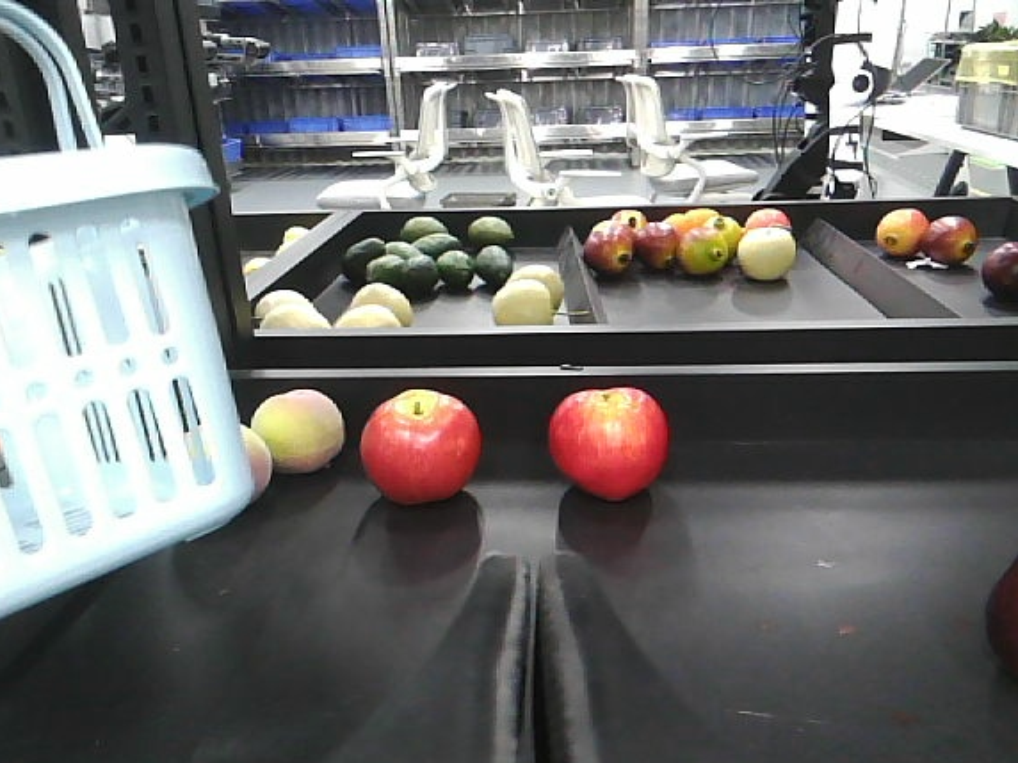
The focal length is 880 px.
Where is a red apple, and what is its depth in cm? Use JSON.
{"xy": [609, 434], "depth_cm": 69.6}
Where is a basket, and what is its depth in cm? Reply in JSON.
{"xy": [134, 399], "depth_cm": 39.4}
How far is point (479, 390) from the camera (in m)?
0.823
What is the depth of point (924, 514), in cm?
69.6
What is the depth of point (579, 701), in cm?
8.1
